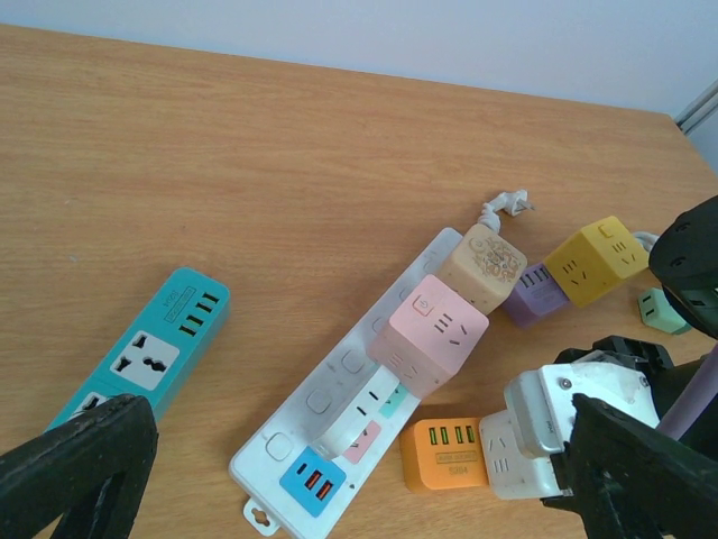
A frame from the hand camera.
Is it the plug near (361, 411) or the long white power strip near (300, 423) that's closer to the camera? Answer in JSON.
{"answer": "plug"}
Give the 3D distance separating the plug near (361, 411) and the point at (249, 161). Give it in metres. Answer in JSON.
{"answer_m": 0.304}
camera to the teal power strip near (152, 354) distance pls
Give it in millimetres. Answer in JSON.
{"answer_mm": 305}
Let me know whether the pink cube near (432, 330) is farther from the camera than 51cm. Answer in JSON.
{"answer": false}
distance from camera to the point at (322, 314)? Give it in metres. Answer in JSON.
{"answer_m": 0.390}
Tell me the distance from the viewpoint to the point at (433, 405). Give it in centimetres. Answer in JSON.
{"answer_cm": 37.1}
